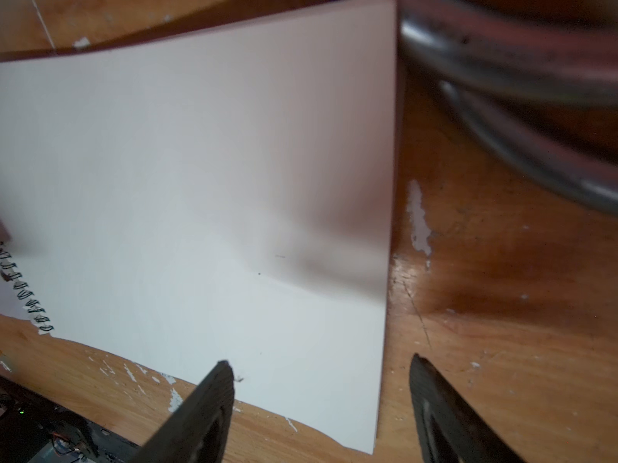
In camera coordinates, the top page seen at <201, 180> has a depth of 4.6 inches.
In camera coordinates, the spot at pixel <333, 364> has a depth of 5.5 inches.
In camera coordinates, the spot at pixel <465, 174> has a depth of 3.3 inches.
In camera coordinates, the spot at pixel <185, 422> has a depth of 2.7 inches.
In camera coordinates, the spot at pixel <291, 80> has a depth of 3.4 inches.
